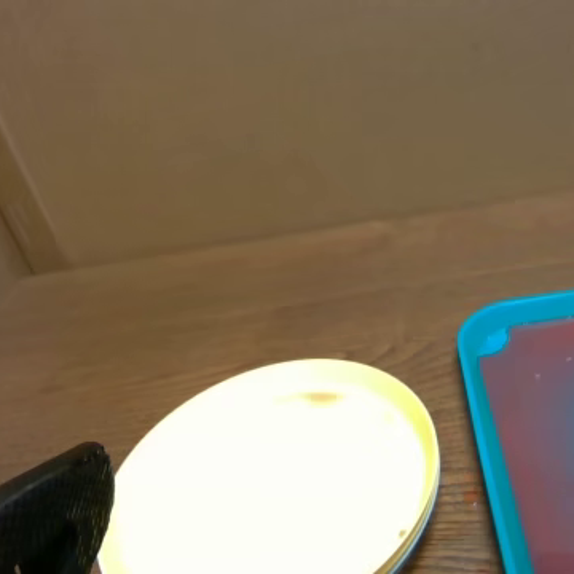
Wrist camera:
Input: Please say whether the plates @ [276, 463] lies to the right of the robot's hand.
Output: no
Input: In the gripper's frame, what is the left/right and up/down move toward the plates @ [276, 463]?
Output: left 0.054m, down 0.162m
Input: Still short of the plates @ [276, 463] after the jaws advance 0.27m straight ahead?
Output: no
